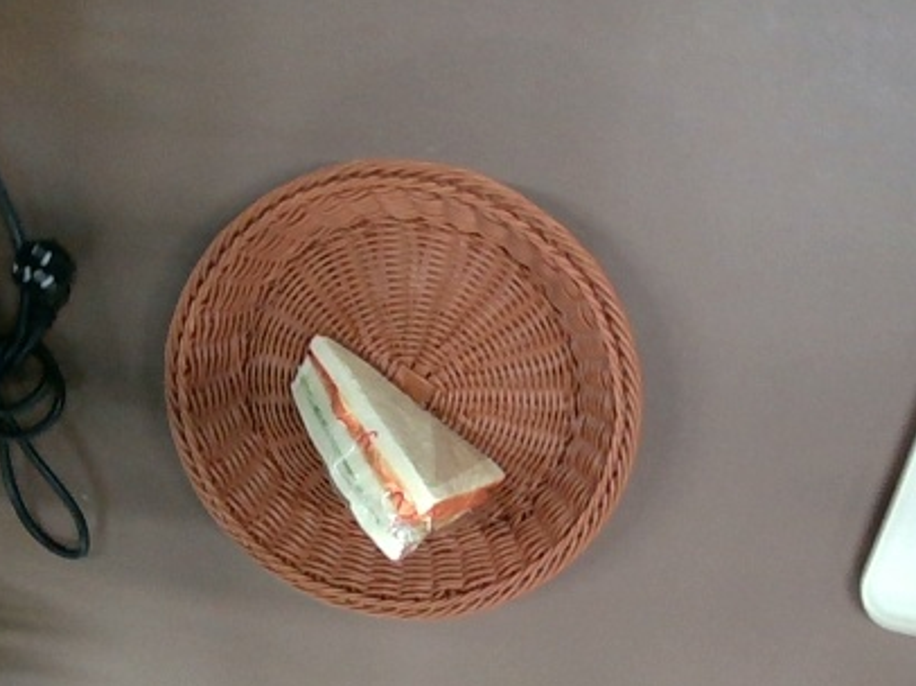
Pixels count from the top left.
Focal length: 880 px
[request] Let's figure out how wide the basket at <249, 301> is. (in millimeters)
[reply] 292 millimeters
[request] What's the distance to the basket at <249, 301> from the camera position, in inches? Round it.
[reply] 22 inches
